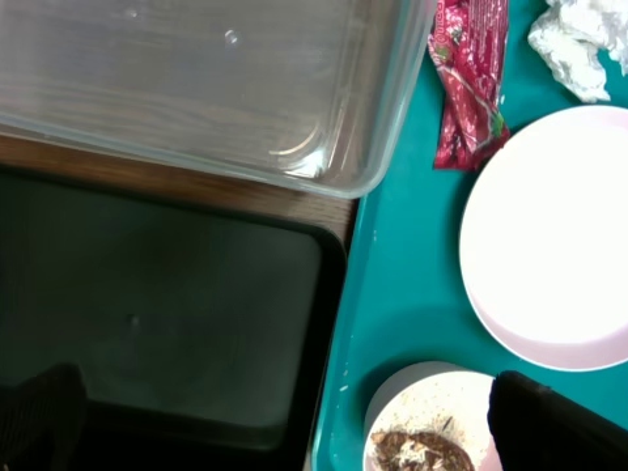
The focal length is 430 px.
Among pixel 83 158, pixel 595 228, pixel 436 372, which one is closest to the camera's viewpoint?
pixel 83 158

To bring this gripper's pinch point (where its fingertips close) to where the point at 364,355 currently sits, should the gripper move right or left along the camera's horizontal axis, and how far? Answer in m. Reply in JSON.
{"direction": "right", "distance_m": 0.044}

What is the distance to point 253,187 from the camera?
29.9 cm

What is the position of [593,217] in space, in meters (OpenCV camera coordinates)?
(0.205, -0.013, 0.323)

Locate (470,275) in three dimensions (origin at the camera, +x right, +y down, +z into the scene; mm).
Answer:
(112, 29, 314)

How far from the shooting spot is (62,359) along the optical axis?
294 mm

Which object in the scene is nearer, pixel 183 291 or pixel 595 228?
pixel 183 291

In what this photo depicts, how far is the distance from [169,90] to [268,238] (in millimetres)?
122

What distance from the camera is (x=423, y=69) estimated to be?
29.8 centimetres

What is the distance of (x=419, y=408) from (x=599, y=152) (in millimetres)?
226

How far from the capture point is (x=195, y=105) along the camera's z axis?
0.29 meters

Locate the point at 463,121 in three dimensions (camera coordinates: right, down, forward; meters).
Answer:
(0.100, -0.076, 0.290)

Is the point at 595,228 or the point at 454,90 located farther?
the point at 595,228

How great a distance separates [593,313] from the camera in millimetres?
332

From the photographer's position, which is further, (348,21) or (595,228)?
(595,228)

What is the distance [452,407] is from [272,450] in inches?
5.39

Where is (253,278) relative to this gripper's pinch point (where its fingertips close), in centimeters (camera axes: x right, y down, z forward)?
(-3.7, -0.3, 21.0)

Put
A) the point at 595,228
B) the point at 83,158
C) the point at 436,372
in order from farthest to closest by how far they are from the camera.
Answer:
the point at 595,228, the point at 436,372, the point at 83,158

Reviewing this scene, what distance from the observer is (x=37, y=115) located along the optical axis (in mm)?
275

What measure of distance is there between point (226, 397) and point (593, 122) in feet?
1.06

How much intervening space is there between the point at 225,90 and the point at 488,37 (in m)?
0.18

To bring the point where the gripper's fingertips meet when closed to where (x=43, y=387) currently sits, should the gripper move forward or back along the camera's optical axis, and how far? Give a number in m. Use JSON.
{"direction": "back", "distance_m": 0.018}

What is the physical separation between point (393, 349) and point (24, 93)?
314mm

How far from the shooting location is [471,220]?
0.30m

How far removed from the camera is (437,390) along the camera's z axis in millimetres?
314

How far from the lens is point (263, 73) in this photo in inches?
11.39

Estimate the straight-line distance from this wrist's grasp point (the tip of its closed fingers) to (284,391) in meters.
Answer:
0.24
